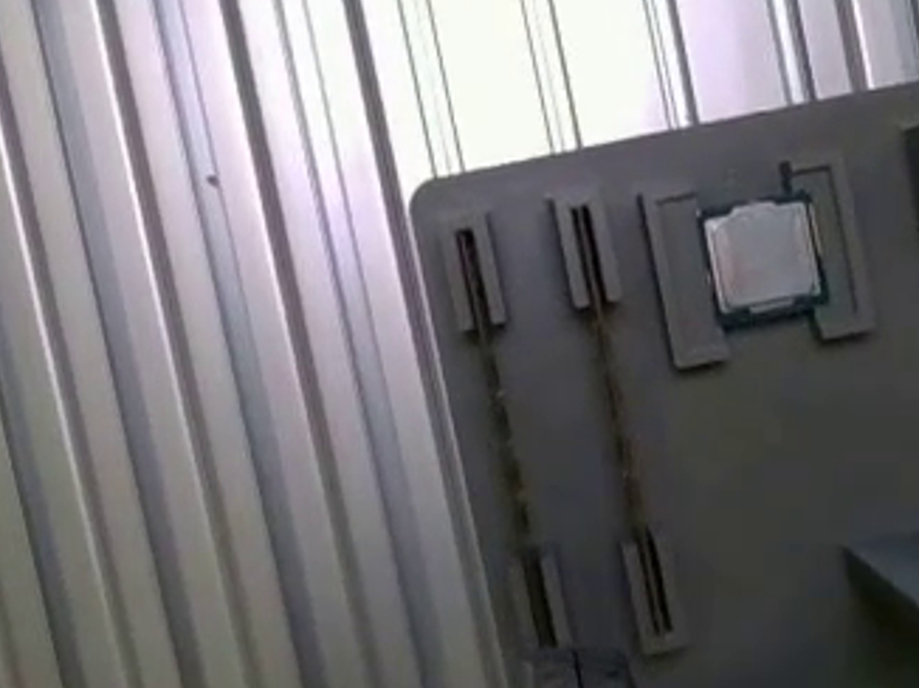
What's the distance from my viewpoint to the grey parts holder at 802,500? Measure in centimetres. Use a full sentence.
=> Seen from the camera, the grey parts holder at 802,500 lies at a depth of 36.2cm.
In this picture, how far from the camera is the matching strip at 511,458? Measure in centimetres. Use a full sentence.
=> The range from the camera to the matching strip at 511,458 is 36.0cm.
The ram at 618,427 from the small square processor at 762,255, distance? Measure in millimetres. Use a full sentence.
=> The ram at 618,427 and the small square processor at 762,255 are 71mm apart.
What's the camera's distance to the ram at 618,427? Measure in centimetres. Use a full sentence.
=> In camera coordinates, the ram at 618,427 has a depth of 35.9cm.
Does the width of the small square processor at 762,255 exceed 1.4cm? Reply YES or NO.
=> YES.
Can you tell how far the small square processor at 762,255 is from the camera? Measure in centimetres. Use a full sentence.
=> The small square processor at 762,255 lies at roughly 34.7cm from the camera.
